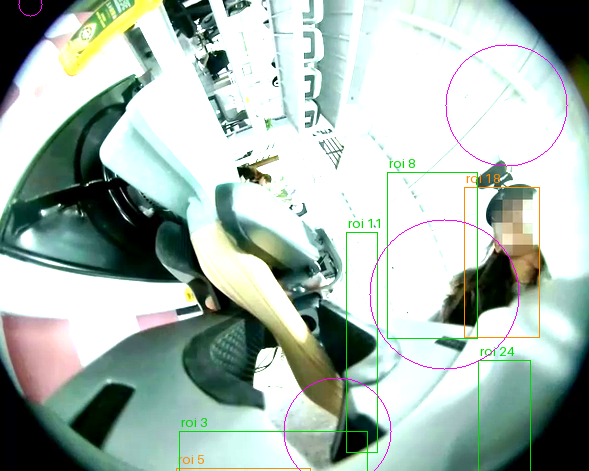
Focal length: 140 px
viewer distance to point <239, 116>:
1.4 metres
